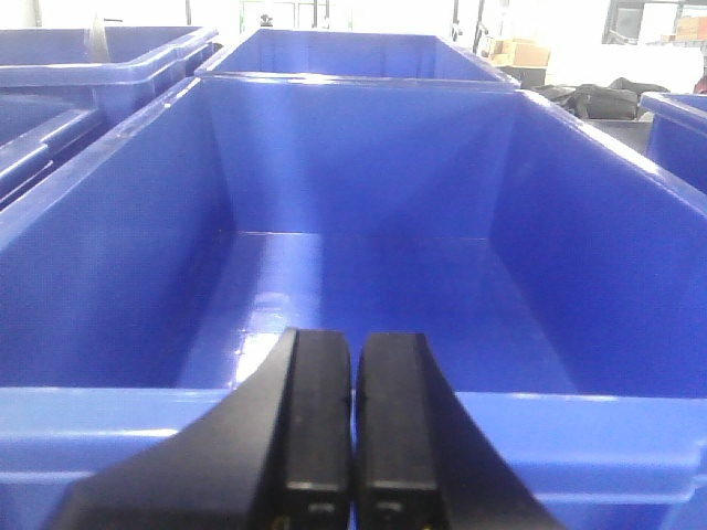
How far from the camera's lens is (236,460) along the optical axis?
0.068m

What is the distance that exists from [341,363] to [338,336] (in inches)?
0.45

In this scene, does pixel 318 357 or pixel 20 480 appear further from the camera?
pixel 20 480

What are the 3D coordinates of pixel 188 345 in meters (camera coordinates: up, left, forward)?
(-0.082, 0.119, 0.429)

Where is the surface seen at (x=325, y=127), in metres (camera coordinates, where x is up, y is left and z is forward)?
(0.116, 0.015, 0.563)

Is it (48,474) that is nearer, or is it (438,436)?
(438,436)

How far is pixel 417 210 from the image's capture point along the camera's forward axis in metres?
0.600

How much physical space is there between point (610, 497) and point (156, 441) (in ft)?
0.378

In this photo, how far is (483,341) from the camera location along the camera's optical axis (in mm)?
444

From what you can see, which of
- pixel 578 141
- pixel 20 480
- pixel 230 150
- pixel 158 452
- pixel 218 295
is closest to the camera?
pixel 158 452

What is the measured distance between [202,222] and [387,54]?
0.580m

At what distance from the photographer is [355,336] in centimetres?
44.4

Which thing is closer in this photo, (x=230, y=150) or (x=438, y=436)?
(x=438, y=436)

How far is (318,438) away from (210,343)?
0.361 m

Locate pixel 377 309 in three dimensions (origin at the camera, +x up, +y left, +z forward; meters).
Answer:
(-0.062, -0.033, 0.482)

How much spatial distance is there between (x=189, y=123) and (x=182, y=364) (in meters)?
0.214

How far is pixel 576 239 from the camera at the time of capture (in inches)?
16.17

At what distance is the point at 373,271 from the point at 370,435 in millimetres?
463

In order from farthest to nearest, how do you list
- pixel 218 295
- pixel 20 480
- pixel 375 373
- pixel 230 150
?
pixel 230 150
pixel 218 295
pixel 20 480
pixel 375 373

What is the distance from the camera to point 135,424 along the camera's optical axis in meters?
0.133

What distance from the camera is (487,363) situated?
420 millimetres

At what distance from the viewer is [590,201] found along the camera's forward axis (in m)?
0.394

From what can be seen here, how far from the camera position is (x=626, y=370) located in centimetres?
33.6
